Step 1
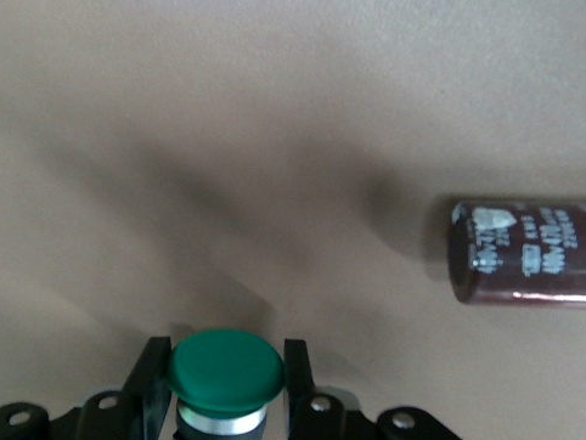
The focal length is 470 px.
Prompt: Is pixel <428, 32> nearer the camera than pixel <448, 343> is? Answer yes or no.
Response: Yes.

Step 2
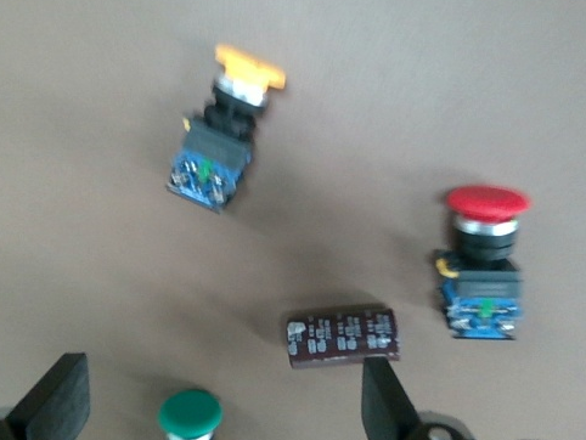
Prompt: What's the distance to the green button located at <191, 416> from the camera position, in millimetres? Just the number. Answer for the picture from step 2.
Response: 284

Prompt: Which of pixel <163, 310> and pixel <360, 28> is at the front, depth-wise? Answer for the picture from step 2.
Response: pixel <360, 28>

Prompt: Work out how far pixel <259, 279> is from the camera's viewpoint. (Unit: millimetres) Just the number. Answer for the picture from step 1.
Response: 161

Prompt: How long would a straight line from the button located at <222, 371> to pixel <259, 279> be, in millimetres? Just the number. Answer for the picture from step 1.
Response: 32

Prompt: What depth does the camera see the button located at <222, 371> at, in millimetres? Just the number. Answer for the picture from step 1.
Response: 147

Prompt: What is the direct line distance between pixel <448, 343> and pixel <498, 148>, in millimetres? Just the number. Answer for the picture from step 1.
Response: 67

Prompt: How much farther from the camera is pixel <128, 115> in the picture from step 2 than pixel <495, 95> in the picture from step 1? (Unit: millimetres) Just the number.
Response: 129

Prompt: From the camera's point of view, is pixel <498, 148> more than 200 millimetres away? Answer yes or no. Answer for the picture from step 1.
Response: No.

